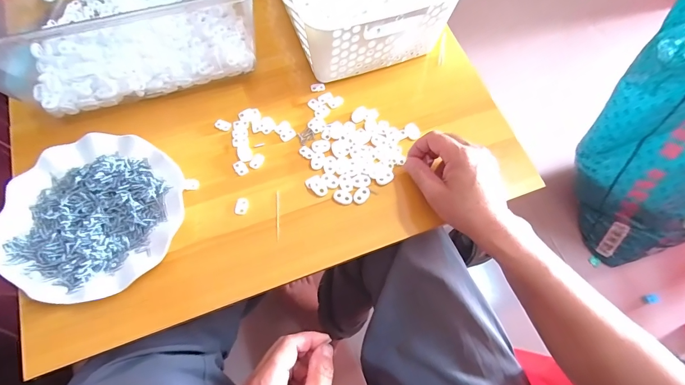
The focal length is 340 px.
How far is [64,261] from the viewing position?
349 millimetres

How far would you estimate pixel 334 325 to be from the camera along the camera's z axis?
2.202 ft

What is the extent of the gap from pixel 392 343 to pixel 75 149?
451mm

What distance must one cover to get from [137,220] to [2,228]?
133 mm

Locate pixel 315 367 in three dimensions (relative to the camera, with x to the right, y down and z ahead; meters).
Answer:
(-0.025, 0.164, 0.323)

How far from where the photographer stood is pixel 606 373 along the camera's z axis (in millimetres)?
295

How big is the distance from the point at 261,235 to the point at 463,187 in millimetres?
225

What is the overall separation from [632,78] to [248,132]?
24.59 inches

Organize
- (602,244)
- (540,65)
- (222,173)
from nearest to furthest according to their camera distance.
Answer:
(222,173) → (602,244) → (540,65)

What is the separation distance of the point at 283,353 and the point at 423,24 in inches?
15.51

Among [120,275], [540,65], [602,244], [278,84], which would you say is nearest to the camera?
[120,275]

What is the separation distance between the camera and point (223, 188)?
407 millimetres

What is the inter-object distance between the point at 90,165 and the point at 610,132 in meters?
0.858

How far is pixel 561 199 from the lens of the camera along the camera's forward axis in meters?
0.916

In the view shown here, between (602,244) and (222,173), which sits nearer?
(222,173)

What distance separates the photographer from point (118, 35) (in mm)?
443

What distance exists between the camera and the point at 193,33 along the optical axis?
18.30 inches

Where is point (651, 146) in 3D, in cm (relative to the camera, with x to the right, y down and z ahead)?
(59.4, -8.9, 66.2)

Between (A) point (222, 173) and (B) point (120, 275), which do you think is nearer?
(B) point (120, 275)

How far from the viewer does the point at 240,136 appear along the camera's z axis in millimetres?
431

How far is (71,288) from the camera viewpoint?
1.121 feet

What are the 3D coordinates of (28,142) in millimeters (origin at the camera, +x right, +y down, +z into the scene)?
(-380, -61, 417)

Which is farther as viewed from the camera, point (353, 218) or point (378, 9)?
point (378, 9)
